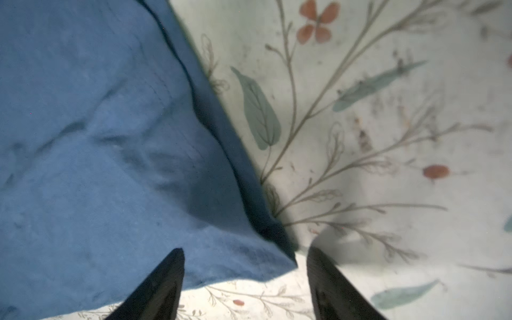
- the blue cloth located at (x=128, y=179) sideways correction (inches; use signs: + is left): 2.7
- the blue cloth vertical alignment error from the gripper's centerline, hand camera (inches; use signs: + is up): 1.1
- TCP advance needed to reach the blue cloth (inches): 1.1
